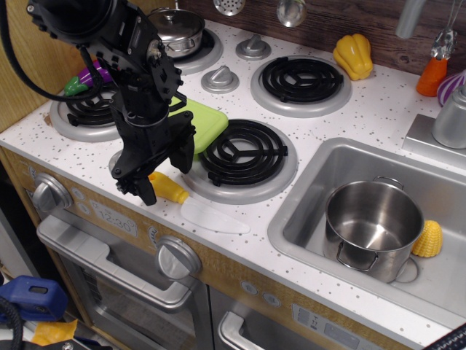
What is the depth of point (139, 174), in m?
0.414
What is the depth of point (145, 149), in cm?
40.7
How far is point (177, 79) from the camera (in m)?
0.376
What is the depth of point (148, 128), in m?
0.382
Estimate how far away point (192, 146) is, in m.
0.452
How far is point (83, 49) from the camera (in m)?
0.305
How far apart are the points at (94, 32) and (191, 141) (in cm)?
20.2
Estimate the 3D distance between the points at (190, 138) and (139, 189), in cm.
7.3
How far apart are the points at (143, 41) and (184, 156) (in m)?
0.166
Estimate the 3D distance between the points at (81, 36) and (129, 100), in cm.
11.2
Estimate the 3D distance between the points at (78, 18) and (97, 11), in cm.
1.2
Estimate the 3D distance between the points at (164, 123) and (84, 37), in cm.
14.8
